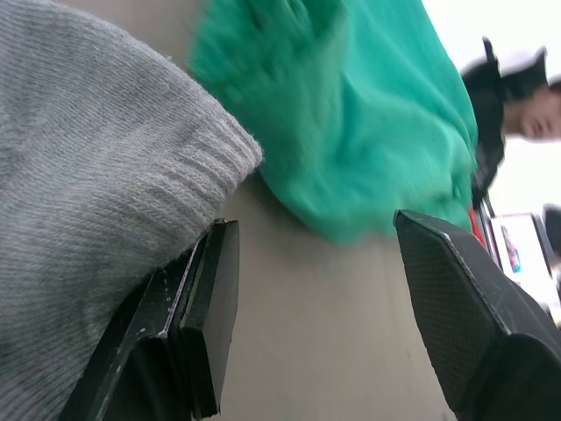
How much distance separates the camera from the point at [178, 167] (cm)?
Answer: 7 centimetres.
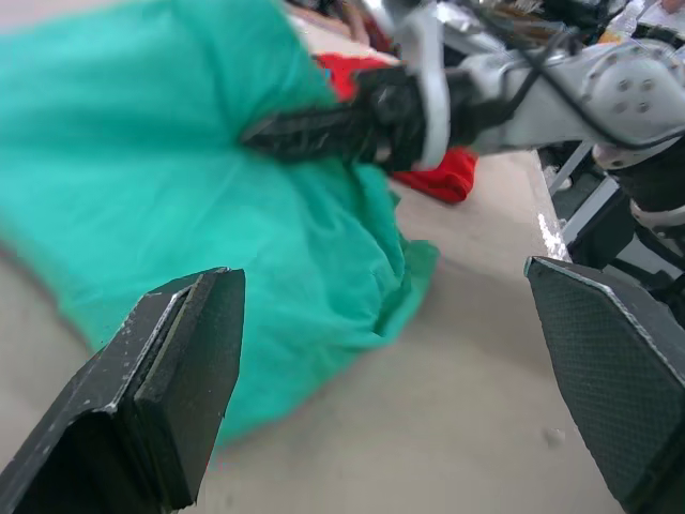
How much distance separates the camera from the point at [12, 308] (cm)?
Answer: 18 centimetres.
